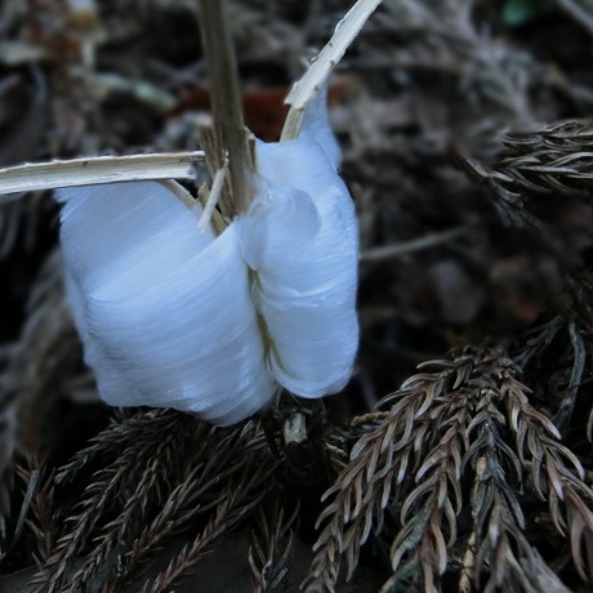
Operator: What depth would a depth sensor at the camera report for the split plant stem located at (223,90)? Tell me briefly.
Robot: I'd estimate 21.1 cm.
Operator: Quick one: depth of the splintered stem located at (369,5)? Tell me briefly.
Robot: Around 23.5 cm.
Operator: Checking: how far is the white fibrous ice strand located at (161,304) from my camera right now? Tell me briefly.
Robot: It's 21.9 cm away.
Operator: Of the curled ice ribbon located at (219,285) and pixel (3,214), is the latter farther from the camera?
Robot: yes
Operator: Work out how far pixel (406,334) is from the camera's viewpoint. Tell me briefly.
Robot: Approximately 36.3 cm.
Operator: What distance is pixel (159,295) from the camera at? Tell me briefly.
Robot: 22.0 cm.
